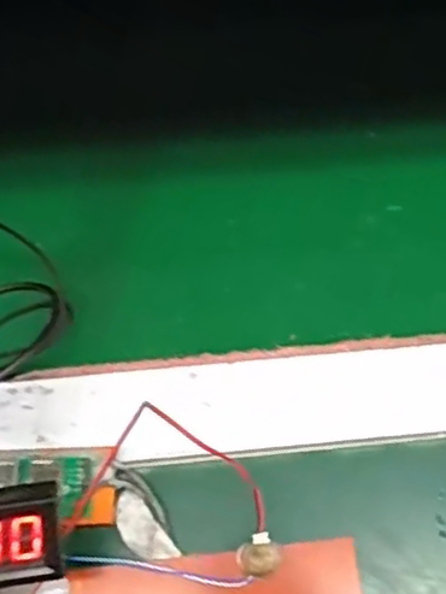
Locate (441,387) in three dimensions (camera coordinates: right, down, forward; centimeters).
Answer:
(9.6, 4.0, 32.9)

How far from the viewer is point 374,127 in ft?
1.278

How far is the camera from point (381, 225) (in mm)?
371

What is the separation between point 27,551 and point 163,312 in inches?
5.31

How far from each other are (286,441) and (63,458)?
0.299ft

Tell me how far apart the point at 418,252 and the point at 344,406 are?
3.53 inches

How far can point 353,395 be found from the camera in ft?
1.083

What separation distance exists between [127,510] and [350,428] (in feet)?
0.324

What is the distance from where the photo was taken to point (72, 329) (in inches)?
13.70

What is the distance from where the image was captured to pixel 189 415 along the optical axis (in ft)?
1.071

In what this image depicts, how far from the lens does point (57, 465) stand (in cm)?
30.3

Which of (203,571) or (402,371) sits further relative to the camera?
(402,371)

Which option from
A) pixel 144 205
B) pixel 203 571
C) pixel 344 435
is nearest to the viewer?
pixel 203 571

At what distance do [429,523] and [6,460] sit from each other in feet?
0.561

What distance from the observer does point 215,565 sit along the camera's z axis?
291mm

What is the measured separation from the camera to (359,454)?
318 millimetres

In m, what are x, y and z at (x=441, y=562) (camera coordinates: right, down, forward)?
(0.087, 0.106, 0.300)

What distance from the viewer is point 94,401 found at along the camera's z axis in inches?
13.12

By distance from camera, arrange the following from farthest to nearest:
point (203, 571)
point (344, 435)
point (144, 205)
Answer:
point (144, 205) → point (344, 435) → point (203, 571)

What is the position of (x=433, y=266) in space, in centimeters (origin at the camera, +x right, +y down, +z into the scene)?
(10.2, -1.4, 36.3)

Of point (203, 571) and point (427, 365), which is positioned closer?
point (203, 571)
